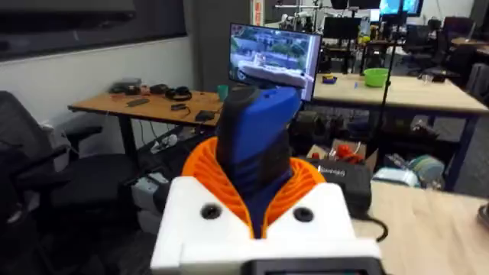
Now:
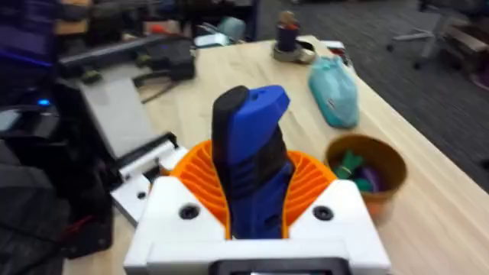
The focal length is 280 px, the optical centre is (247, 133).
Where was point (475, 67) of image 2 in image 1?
out of view
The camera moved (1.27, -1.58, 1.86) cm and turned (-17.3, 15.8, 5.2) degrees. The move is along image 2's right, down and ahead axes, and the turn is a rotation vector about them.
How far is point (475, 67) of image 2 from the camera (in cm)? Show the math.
In image 1: out of view, so can't triangulate
Estimated depth ≈ 245.1 cm
